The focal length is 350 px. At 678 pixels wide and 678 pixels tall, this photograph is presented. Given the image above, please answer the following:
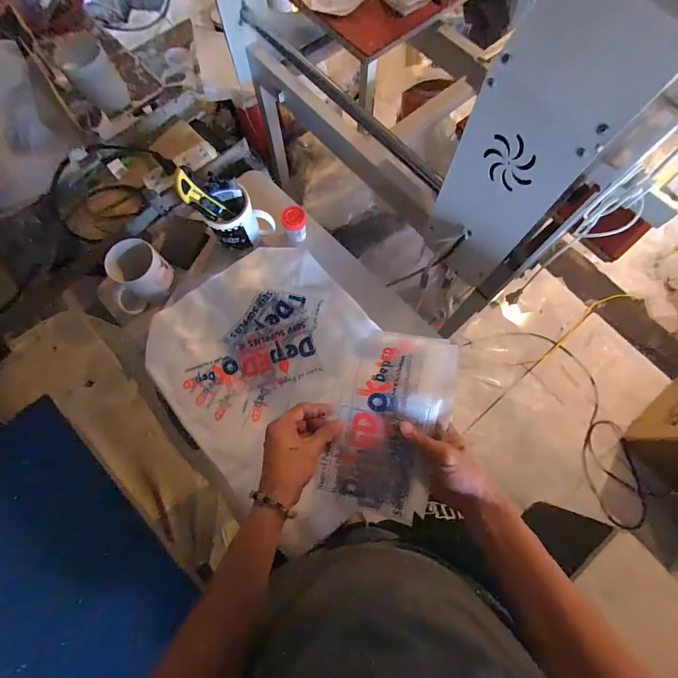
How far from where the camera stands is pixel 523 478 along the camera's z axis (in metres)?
1.164

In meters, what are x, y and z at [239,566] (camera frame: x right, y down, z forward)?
(-0.110, 0.252, 0.386)

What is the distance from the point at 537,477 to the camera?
45.94 inches

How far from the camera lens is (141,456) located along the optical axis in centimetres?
56.3

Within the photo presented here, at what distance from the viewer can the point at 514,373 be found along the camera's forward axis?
1.304 m

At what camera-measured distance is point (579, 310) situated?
4.475ft

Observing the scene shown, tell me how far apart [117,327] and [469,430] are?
109.5cm

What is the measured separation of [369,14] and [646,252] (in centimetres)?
150.3

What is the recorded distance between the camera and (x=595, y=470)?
1.228 metres

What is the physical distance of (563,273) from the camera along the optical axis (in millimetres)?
1422

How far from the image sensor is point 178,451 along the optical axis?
56.8cm

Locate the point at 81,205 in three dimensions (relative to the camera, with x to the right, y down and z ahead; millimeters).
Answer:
(-500, -259, 676)

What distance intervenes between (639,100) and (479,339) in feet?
3.656

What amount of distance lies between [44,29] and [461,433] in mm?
1533

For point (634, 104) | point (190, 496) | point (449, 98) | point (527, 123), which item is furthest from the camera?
point (449, 98)

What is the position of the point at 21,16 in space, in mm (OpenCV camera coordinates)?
(-677, -688, 744)

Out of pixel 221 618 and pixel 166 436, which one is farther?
pixel 166 436

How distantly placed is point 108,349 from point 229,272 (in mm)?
254

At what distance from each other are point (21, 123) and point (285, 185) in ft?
2.534

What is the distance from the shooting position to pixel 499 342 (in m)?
1.374

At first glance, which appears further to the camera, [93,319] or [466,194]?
[93,319]

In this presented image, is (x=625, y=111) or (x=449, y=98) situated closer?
(x=625, y=111)

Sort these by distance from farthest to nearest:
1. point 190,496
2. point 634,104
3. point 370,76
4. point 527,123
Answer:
point 370,76
point 190,496
point 527,123
point 634,104
